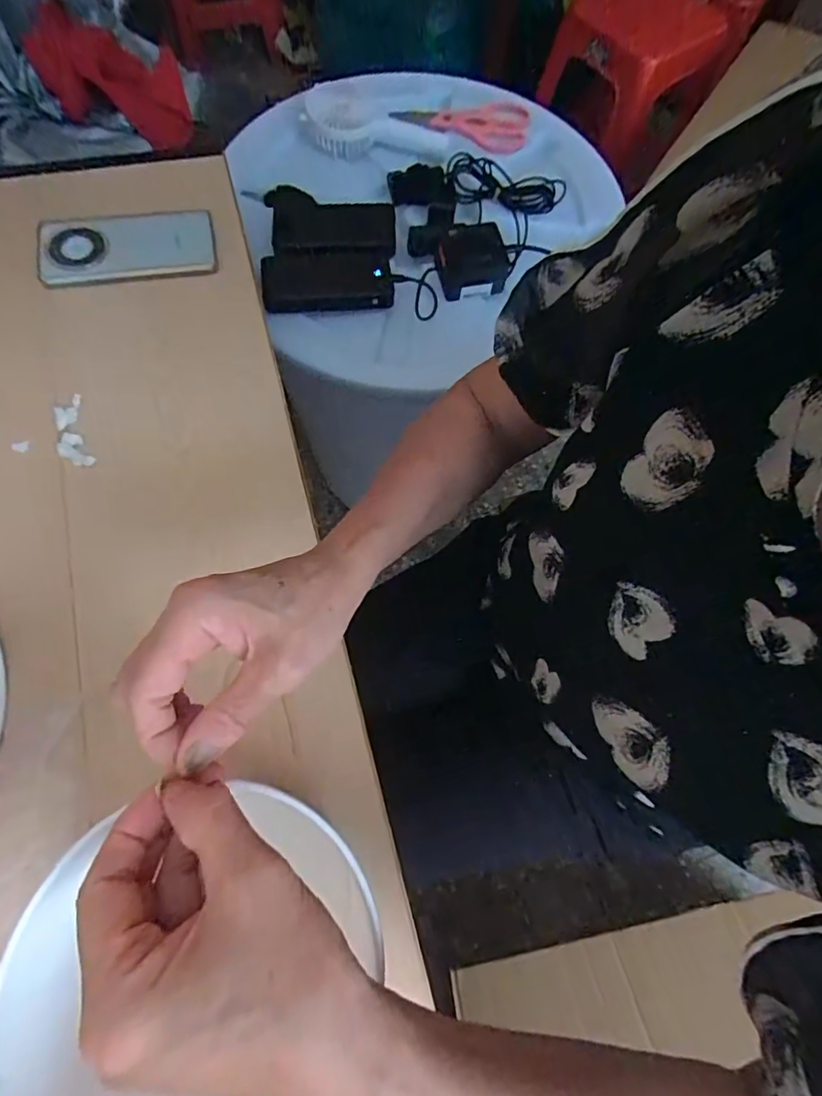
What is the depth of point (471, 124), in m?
0.750
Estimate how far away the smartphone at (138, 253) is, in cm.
51.1
